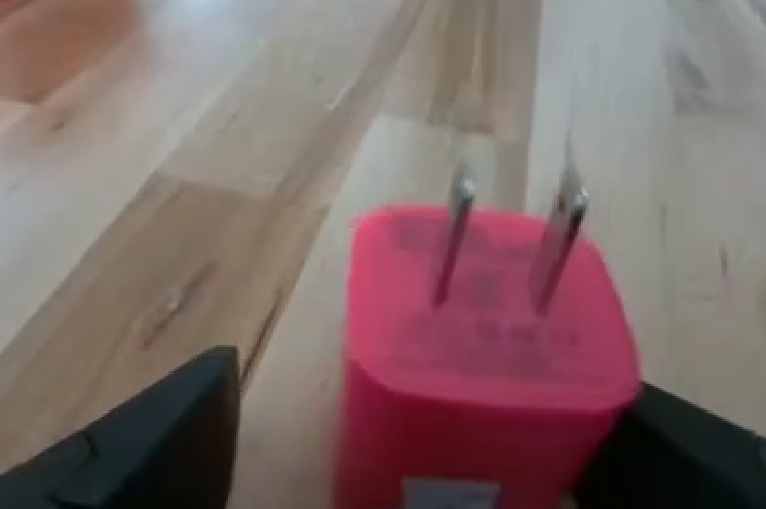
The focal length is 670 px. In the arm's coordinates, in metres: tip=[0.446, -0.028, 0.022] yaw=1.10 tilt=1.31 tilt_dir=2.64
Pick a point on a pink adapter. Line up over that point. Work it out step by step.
Pink adapter: at (489, 362)
Where the gripper would land: (394, 390)
Offset right in the image ≈ 0.004 m
Offset up in the image ≈ -0.024 m (as if seen from straight overhead; perspective puts the point's pixel above the landing spot)
Image right, in the arm's axes = (cos(yaw), sin(yaw)) = (cos(1.10), sin(1.10)) = (0.454, 0.891)
Image up, in the arm's axes = (-sin(yaw), cos(yaw)) = (-0.891, 0.454)
Move = offset right × image right + offset up × image up = 0.004 × (0.454, 0.891) + (-0.024) × (-0.891, 0.454) = (0.023, -0.007) m
Goal = tip + move = (0.446, -0.028) + (0.023, -0.007) = (0.469, -0.035) m
Distance to move = √(0.023² + (-0.007)²) = 0.024 m
Already lined up (within 0.02 m)? 0.024 ≥ 0.02, so no
